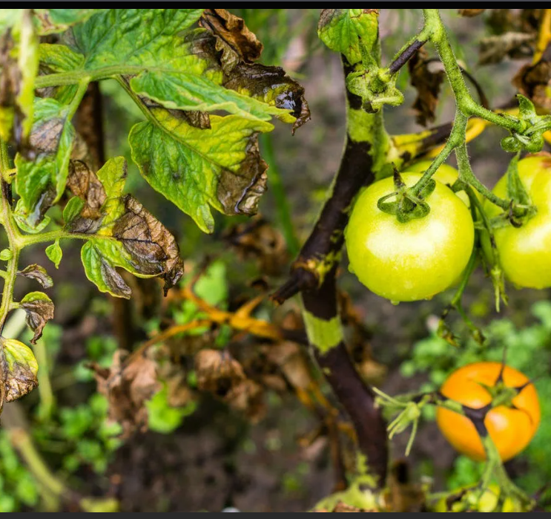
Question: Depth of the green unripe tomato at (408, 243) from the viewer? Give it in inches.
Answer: Maybe 14.4 in.

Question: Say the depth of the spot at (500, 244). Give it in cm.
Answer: The camera is 39.5 cm from the spot at (500, 244).

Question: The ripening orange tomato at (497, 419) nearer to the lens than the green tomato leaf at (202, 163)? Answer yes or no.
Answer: no

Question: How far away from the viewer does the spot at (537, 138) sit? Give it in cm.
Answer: The depth is 34.5 cm.

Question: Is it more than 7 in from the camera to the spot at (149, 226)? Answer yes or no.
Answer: yes

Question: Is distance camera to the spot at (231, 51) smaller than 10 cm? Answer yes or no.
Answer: no

